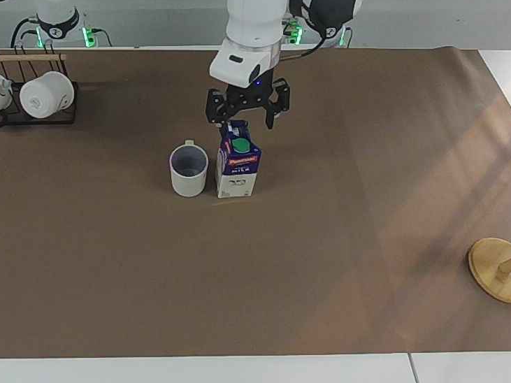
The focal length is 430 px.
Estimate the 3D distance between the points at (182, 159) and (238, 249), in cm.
22.9
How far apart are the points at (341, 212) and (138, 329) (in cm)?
49.7
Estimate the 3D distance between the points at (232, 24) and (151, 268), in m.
0.52
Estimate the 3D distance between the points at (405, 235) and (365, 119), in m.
0.31
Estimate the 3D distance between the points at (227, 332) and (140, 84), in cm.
65.6
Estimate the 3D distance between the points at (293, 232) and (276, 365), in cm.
26.3
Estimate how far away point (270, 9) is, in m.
0.60
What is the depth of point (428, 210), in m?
0.96
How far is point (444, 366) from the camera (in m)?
0.78
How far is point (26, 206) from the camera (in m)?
0.95
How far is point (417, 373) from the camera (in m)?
0.77
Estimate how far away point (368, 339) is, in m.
0.80
